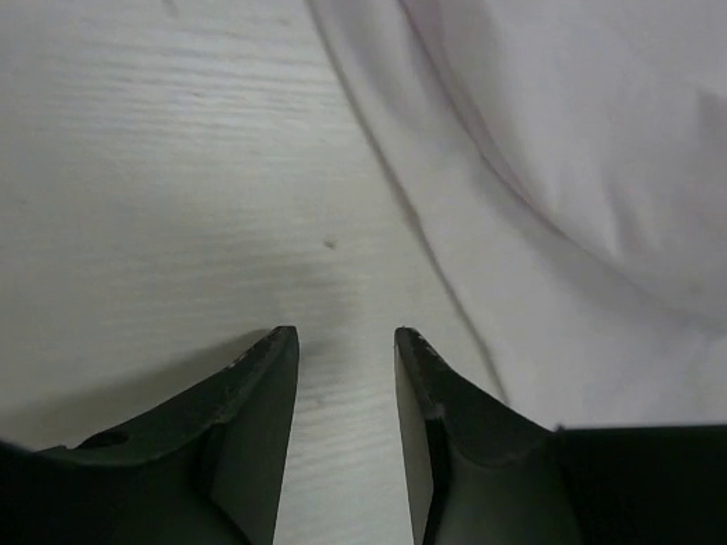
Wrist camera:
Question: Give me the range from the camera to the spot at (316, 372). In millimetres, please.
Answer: 161

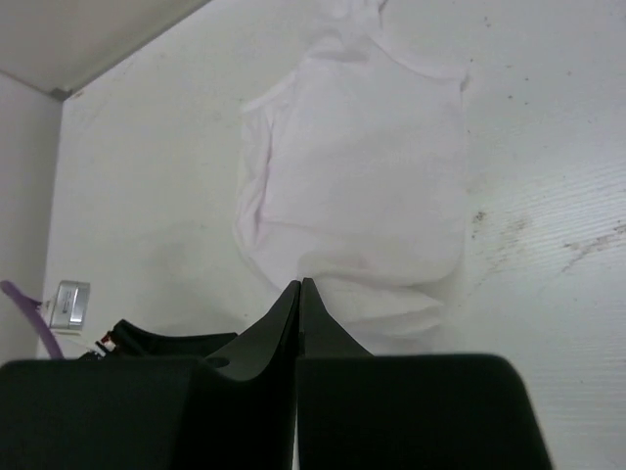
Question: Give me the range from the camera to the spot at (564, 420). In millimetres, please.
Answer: 272

